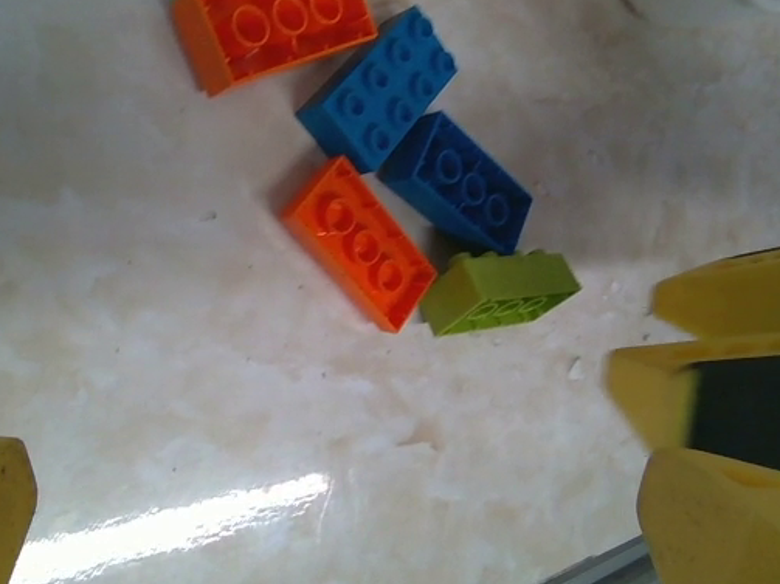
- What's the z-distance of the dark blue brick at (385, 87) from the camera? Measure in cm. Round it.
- Around 22 cm
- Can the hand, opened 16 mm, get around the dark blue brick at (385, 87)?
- No
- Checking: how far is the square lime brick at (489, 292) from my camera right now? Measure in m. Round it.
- Around 0.23 m
